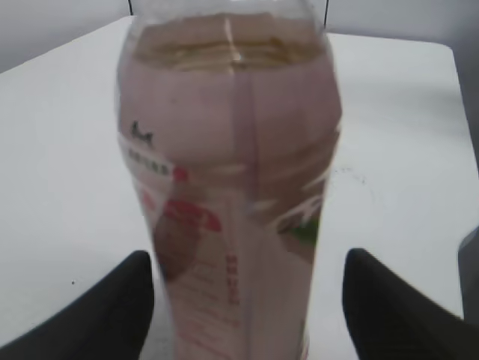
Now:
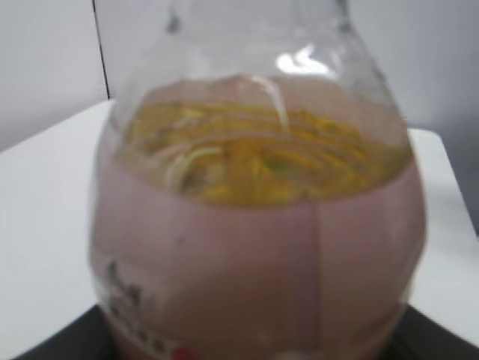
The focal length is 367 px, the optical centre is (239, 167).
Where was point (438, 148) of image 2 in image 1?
[447, 55]
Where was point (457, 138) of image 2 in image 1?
[468, 48]
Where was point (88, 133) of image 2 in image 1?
[115, 43]
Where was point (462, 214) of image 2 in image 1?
[456, 108]
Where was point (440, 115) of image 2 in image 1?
[453, 25]
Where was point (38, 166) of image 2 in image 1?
[73, 69]
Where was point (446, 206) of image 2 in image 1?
[443, 102]
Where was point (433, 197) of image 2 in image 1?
[433, 95]
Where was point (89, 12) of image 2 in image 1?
out of view
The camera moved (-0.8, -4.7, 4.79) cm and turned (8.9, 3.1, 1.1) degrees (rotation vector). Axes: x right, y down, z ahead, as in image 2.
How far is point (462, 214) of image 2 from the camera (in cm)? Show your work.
In image 1: (456, 108)
Lens distortion: small
With the camera's turn undone = (456, 108) rotated by (-8.9, -3.1, -1.1) degrees = (427, 163)
Parallax in y = 163 - 214 = -51 px
Pixels from centre = 163 - 167 = -4 px
Depth = (focal length * move down - pixels from centre * move ahead) / parallax = (367 * (-4.7) - (-4) * 4.79) / (-51) = (-1724.9 - (-19.16)) / (-51) = -1705.74 / (-51) = 33.4 cm
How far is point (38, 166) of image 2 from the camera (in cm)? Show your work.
In image 1: (73, 69)
Lens distortion: small
With the camera's turn undone = (73, 69) rotated by (-8.9, -3.1, -1.1) degrees = (52, 130)
Parallax in y = 130 - 166 = -36 px
Pixels from centre = 130 - 167 = -37 px
Depth = (focal length * move down - pixels from centre * move ahead) / parallax = (367 * (-4.7) - (-37) * 4.79) / (-36) = (-1724.9 - (-177.23)) / (-36) = -1547.67 / (-36) = 43.0 cm
